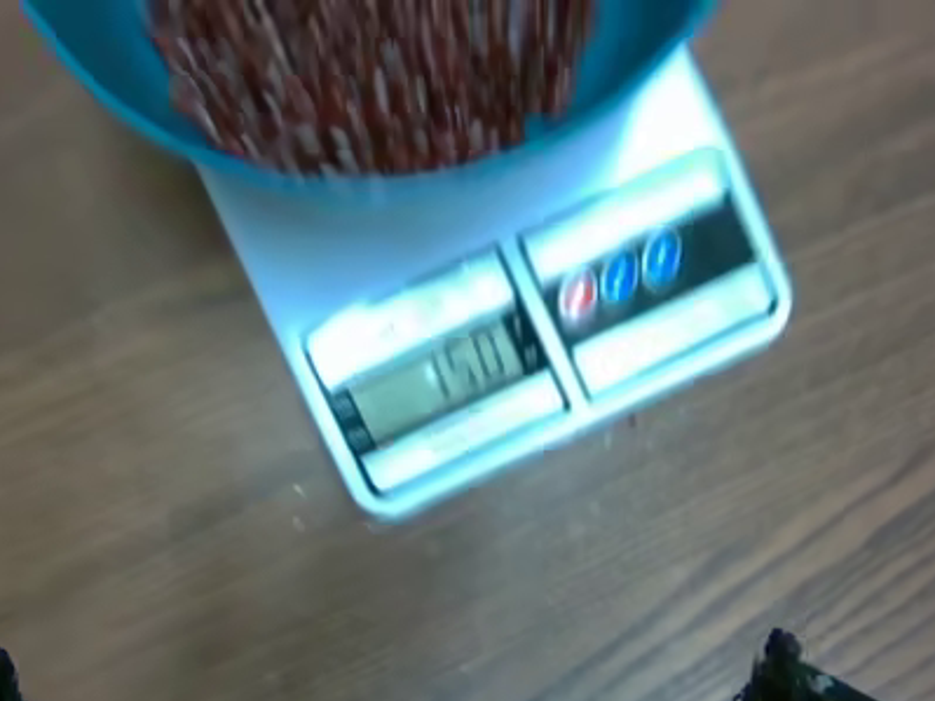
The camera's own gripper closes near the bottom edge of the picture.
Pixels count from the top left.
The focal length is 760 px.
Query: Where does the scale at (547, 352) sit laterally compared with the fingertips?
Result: right by 4.7 cm
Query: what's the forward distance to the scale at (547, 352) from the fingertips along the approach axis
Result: 15.3 cm
